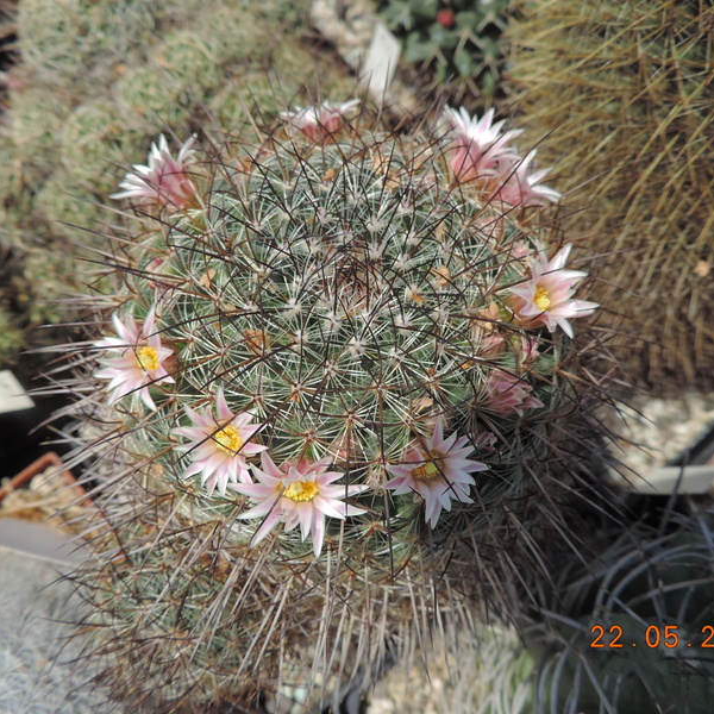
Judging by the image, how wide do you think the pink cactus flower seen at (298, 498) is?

0.02 metres

